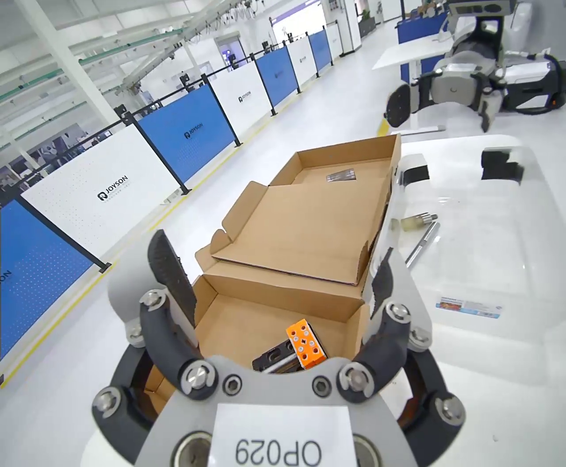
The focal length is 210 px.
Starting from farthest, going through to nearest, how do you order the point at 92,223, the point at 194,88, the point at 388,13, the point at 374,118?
1. the point at 388,13
2. the point at 194,88
3. the point at 374,118
4. the point at 92,223

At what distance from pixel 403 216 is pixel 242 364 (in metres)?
0.397

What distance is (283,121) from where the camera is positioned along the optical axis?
3860mm

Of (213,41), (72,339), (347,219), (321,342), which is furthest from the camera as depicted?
(213,41)

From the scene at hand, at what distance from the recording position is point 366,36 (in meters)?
6.382

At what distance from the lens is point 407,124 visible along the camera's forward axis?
2094 millimetres

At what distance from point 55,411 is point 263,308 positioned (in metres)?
2.006

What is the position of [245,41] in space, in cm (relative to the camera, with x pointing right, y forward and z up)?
(-69.9, 483.8, 471.7)

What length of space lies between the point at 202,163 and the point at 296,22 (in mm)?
5253

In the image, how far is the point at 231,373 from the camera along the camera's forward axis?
0.063 m

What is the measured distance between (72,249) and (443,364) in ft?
10.104

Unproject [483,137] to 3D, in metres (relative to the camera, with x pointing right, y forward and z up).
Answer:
(0.538, 0.506, 0.261)

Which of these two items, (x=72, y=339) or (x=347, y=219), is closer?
(x=347, y=219)

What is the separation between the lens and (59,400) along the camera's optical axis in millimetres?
1305

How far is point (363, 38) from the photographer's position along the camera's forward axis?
251.42 inches

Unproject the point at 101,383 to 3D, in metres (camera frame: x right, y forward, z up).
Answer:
(-1.141, 1.300, -0.954)

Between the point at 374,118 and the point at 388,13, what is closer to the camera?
the point at 374,118

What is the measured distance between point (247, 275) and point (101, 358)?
1.812 m

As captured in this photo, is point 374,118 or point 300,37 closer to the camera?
point 374,118

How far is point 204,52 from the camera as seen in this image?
4.497 metres

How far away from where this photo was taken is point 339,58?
650.8 cm

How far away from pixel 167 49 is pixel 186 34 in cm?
51.0

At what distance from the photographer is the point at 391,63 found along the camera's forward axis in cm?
162.6
